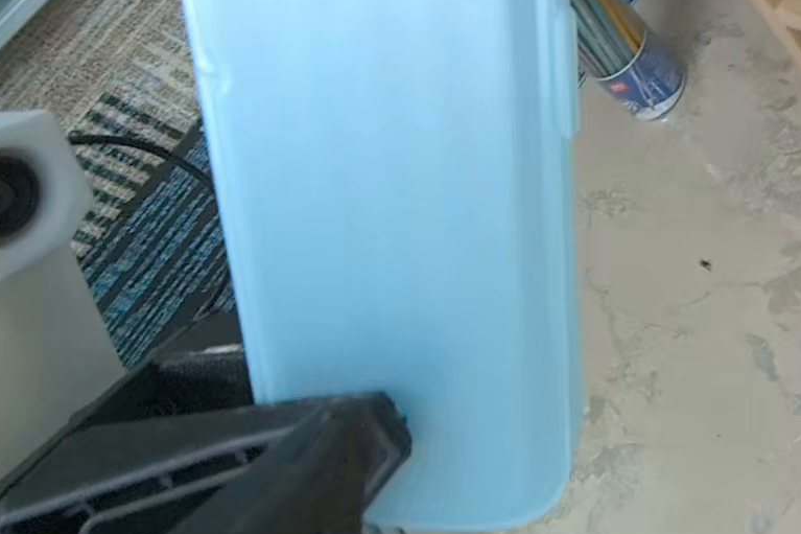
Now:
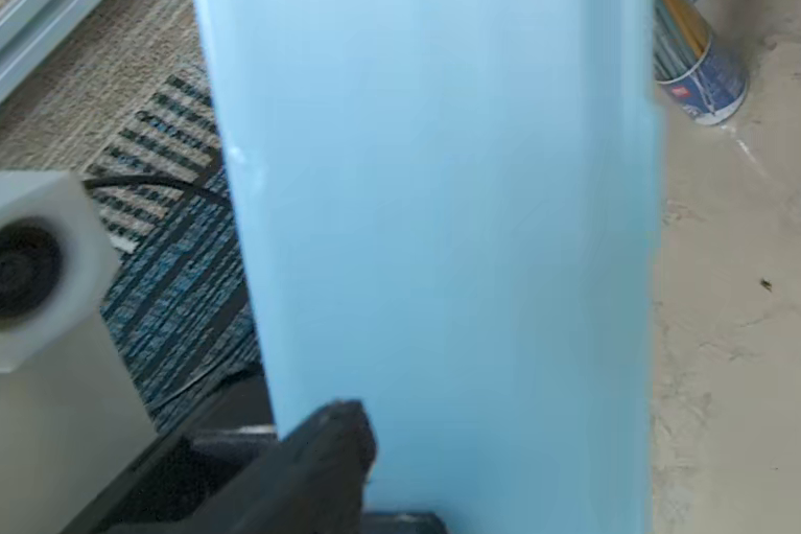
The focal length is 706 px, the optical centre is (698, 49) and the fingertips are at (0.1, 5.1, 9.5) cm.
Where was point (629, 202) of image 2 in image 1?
[546, 108]
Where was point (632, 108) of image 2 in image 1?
[545, 29]
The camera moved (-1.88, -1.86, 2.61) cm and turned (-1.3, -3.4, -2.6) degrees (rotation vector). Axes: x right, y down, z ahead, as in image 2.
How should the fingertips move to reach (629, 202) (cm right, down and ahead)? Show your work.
In image 1: (546, 108)
Lens distortion: small
With the camera's turn undone = (546, 108) rotated by (1.3, 3.4, 2.6) degrees = (587, 85)
Shift in y = 85 - 202 = -117 px
Pixels from centre = 85 - 49 = 36 px
Depth = (focal length * move down - pixels from centre * move ahead) / shift = (706 * (-1.86) - 36 * 2.61) / (-117) = (-1313.16 - 93.96) / (-117) = -1407.12 / (-117) = 12.0 cm
Right of the camera ≈ -1.2 cm
Down from the camera ≈ 2.4 cm
Offset = (right, down, depth) - fingertips = (-1.2, 2.4, 12.0) - (0.1, 5.1, 9.5) = (-1.3, -2.7, 2.5) cm
Between the fingers? no
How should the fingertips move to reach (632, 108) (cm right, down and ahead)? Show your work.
In image 1: (545, 29)
Lens distortion: small
With the camera's turn undone = (545, 29) rotated by (1.3, 3.4, 2.6) degrees = (590, 7)
Shift in y = 7 - 108 = -101 px
Pixels from centre = 7 - 49 = -42 px
Depth = (focal length * move down - pixels from centre * move ahead) / shift = (706 * (-1.86) - (-42) * 2.61) / (-101) = (-1313.16 - (-109.62)) / (-101) = -1203.54 / (-101) = 11.9 cm
Right of the camera = (x - centre x) * depth / focal length = (632 - 698) * 11.9 / 706 = -1.1 cm
Down from the camera = (y - centre y) * depth / focal length = (108 - 49) * 11.9 / 706 = 1.0 cm
Offset = (right, down, depth) - fingertips = (-1.1, 1.0, 11.9) - (0.1, 5.1, 9.5) = (-1.2, -4.1, 2.4) cm
Between the fingers? no
